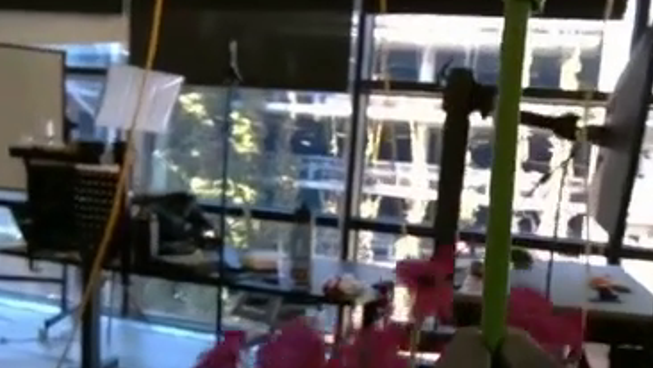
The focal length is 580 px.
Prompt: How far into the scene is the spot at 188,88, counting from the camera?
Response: 4.03 m

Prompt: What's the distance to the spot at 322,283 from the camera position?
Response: 2.05 m

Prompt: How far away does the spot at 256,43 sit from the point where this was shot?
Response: 3.86 m

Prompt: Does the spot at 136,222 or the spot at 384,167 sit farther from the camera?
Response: the spot at 384,167

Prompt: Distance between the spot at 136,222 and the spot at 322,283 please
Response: 0.78 m

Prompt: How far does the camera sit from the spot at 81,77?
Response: 4.14 m

